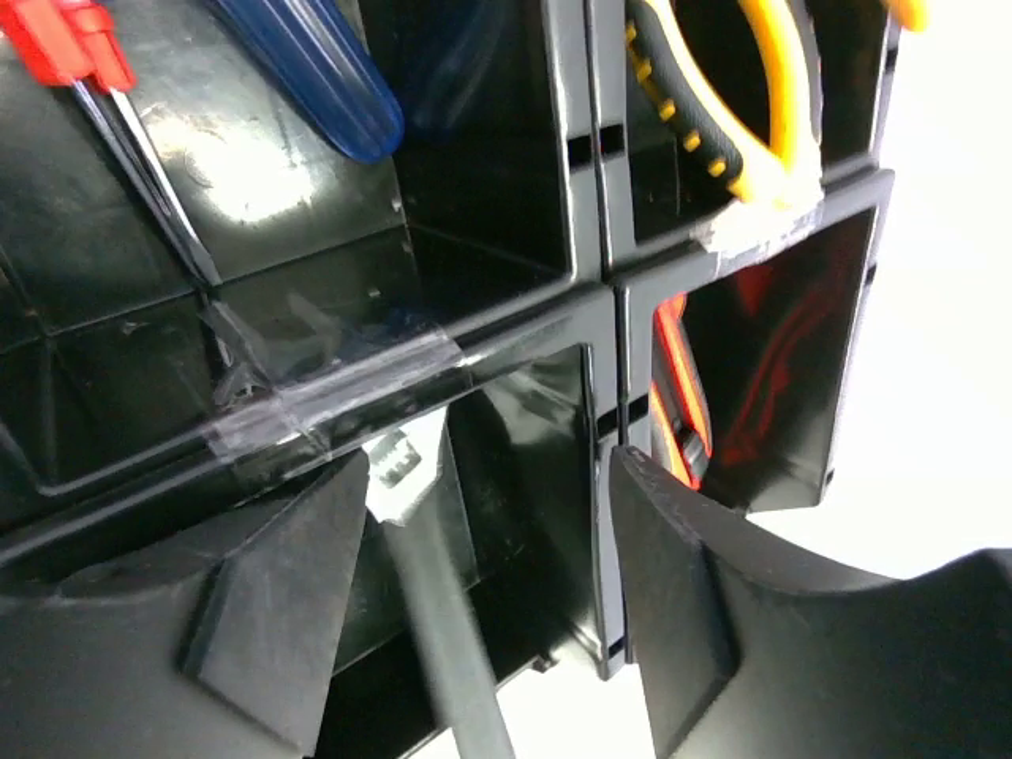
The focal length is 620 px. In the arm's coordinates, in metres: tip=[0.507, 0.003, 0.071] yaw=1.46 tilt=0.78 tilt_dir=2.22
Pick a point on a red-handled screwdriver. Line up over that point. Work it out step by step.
Red-handled screwdriver: pixel (67, 41)
Going straight down, the gripper lands at: (375, 380)
Offset right in the image ≈ -0.064 m
Offset up in the image ≈ 0.087 m
Image right, in the arm's axes = (cos(yaw), sin(yaw)) = (cos(1.46), sin(1.46)) = (0.111, 0.994)
Image up, in the arm's axes = (-sin(yaw), cos(yaw)) = (-0.994, 0.111)
Move = offset right × image right + offset up × image up = -0.064 × (0.111, 0.994) + 0.087 × (-0.994, 0.111) = (-0.094, -0.054) m
New position = tip + move = (0.507, 0.003) + (-0.094, -0.054) = (0.413, -0.051) m
Length of the move = √((-0.094)² + (-0.054)²) = 0.108 m
Lined up to begin with (within 0.02 m)? 0.108 ≥ 0.02, so no
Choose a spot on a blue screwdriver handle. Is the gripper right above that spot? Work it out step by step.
Blue screwdriver handle: pixel (318, 79)
Going straight down, the gripper lands at: (375, 380)
Offset right in the image ≈ -0.016 m
Offset up in the image ≈ 0.085 m
Image right, in the arm's axes = (cos(yaw), sin(yaw)) = (cos(1.46), sin(1.46)) = (0.111, 0.994)
Image up, in the arm's axes = (-sin(yaw), cos(yaw)) = (-0.994, 0.111)
Move = offset right × image right + offset up × image up = -0.016 × (0.111, 0.994) + 0.085 × (-0.994, 0.111) = (-0.086, -0.006) m
New position = tip + move = (0.507, 0.003) + (-0.086, -0.006) = (0.421, -0.003) m
Length of the move = √((-0.086)² + (-0.006)²) = 0.086 m
Lined up (within 0.02 m)? 0.086 ≥ 0.02, so no
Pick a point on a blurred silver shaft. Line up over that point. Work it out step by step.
Blurred silver shaft: pixel (454, 649)
Going straight down, the gripper lands at: (375, 380)
Offset right in the image ≈ 0.006 m
Offset up in the image ≈ -0.090 m
Image right, in the arm's axes = (cos(yaw), sin(yaw)) = (cos(1.46), sin(1.46)) = (0.111, 0.994)
Image up, in the arm's axes = (-sin(yaw), cos(yaw)) = (-0.994, 0.111)
Move = offset right × image right + offset up × image up = 0.006 × (0.111, 0.994) + (-0.090) × (-0.994, 0.111) = (0.090, -0.004) m
New position = tip + move = (0.507, 0.003) + (0.090, -0.004) = (0.597, -0.001) m
Length of the move = √(0.090² + (-0.004)²) = 0.090 m
Lined up to begin with (within 0.02 m)? 0.090 ≥ 0.02, so no
